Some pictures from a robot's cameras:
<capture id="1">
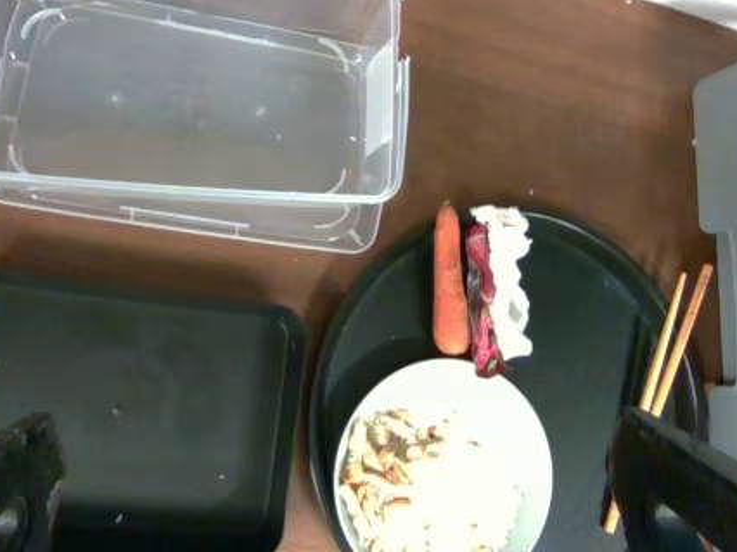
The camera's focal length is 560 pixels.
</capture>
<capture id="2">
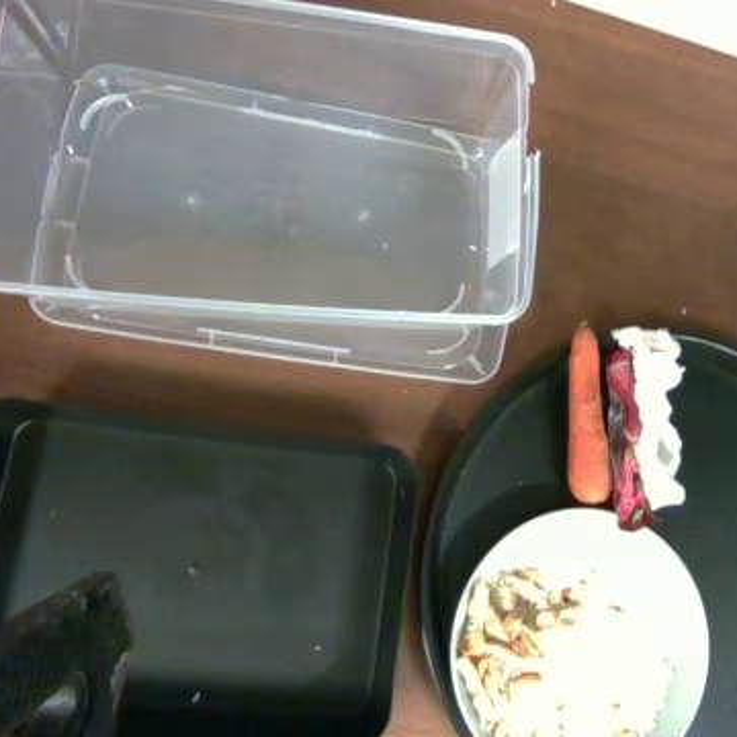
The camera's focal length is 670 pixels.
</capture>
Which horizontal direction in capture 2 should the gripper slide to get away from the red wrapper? Left.
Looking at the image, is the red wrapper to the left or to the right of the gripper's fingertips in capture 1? Right.
